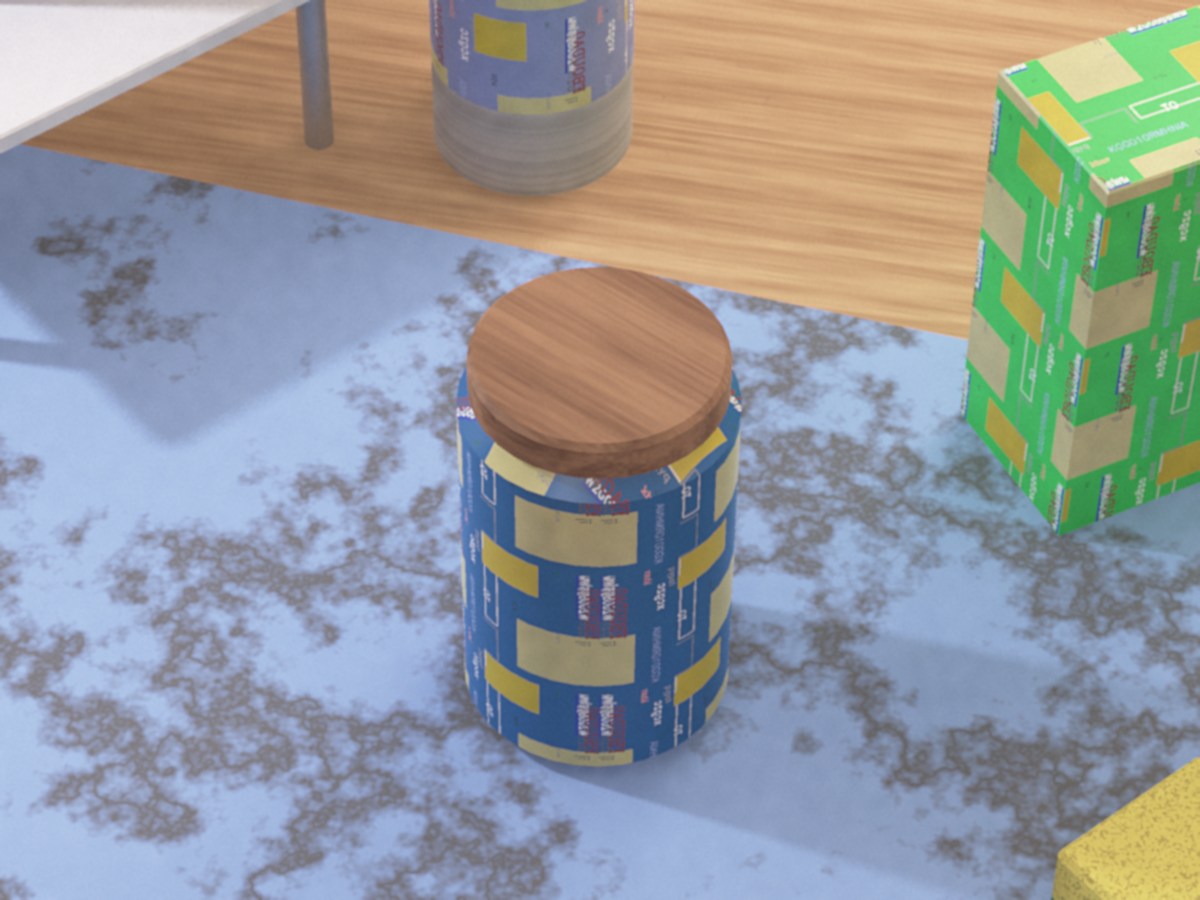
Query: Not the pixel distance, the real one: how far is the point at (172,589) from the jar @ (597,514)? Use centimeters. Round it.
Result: 21
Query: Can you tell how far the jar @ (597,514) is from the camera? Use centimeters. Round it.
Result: 106
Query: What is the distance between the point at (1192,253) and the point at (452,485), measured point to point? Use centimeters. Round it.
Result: 27
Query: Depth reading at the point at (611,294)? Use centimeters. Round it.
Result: 109
